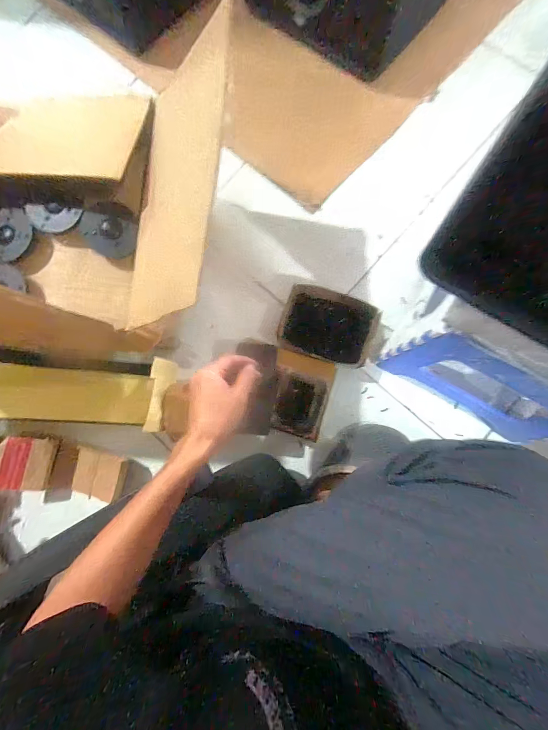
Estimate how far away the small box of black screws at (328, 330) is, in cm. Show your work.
Opposite edges: (284, 310), (372, 339)
True size ~ 19.4 cm
Size in pixels = sqrt((372 - 284)**2 + (339 - 310)**2) = 93 px
Focal length ~ 310 px
Depth = focal length * true size / size in pixels = 310 * 19.4 / 93 = 64.7 cm
